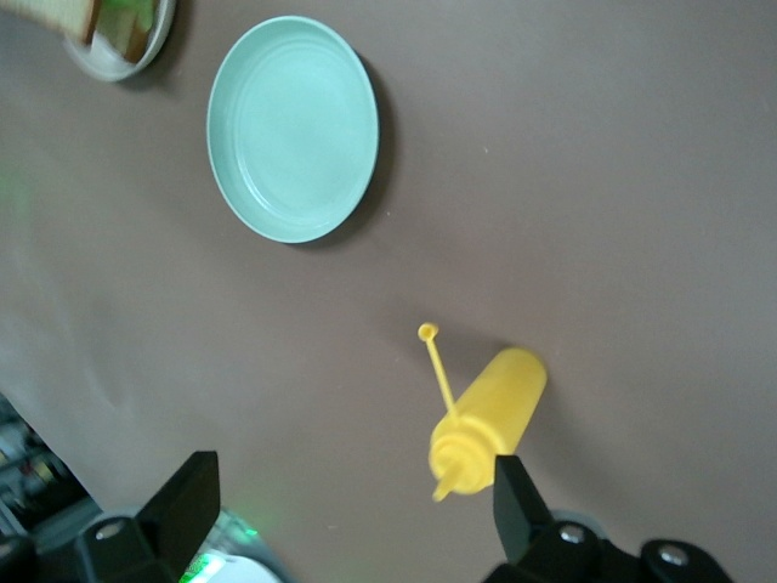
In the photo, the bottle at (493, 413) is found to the right of the gripper.
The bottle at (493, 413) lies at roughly 28.6 cm from the camera.
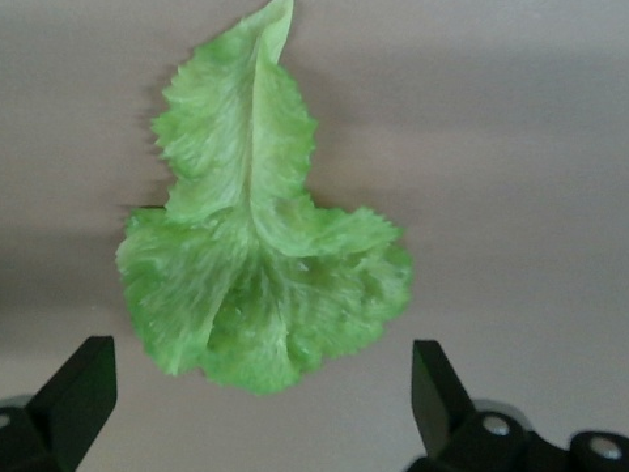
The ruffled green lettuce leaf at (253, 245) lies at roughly 20.7 cm from the camera.
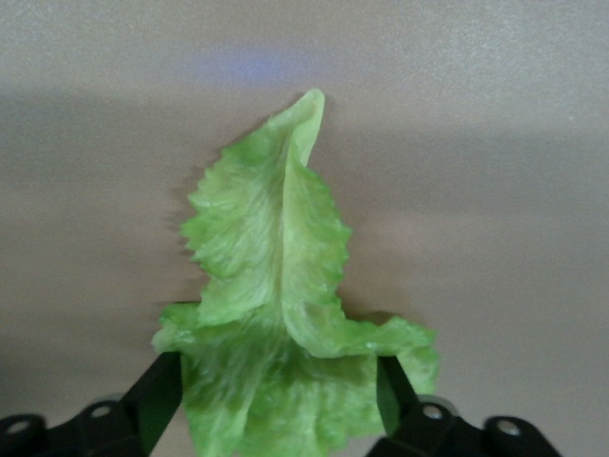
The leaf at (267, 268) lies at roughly 13.8 cm from the camera.
